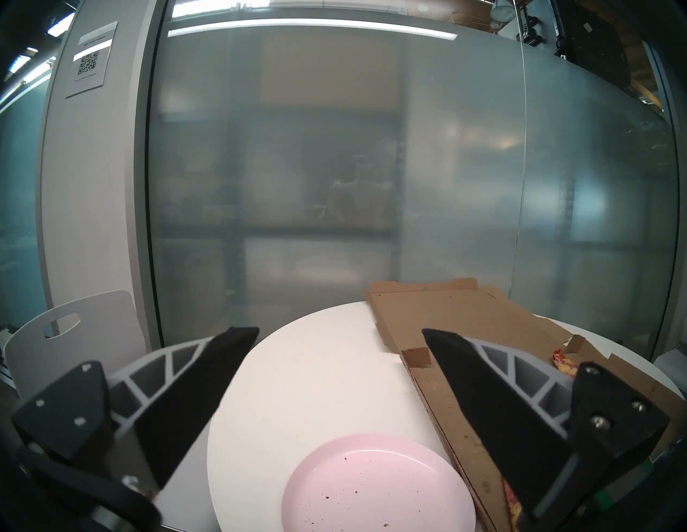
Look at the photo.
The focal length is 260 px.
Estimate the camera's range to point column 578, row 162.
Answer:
about 876 mm
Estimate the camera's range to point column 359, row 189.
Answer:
about 888 mm
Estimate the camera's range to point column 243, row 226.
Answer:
about 898 mm
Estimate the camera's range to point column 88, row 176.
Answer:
about 757 mm
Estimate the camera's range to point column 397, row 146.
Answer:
about 860 mm
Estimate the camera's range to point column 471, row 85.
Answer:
about 818 mm
